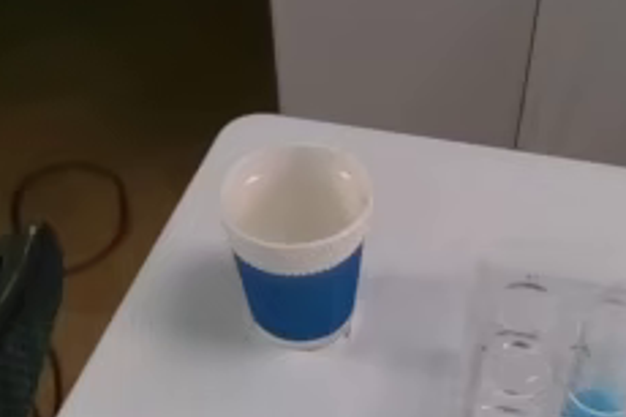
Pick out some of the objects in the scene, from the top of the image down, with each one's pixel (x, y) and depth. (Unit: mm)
1. blue and white paper cup: [298, 216], 452 mm
2. clear round lid: [523, 306], 416 mm
3. clear round lid: [513, 366], 396 mm

